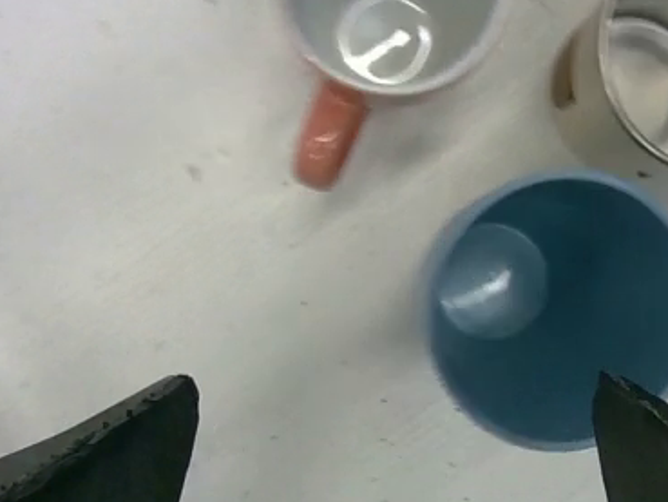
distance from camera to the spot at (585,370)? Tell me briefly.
The camera is separated from the spot at (585,370) by 230 mm.
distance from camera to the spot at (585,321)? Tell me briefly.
The camera is separated from the spot at (585,321) by 251 mm.
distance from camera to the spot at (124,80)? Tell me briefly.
The camera is separated from the spot at (124,80) by 296 mm.
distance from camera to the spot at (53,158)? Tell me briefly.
The camera is separated from the spot at (53,158) by 299 mm.
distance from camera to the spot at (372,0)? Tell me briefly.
The camera is separated from the spot at (372,0) by 289 mm.
